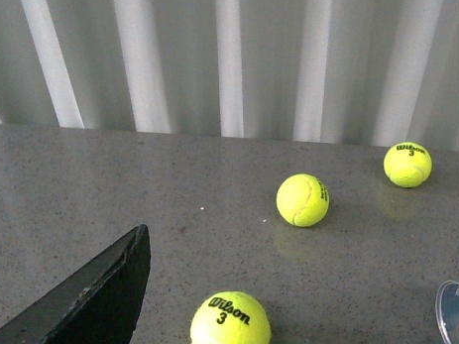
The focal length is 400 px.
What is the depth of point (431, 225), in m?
0.529
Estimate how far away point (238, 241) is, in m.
0.480
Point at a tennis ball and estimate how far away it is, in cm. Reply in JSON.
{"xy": [229, 324], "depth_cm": 31.5}
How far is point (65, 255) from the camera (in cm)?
44.5
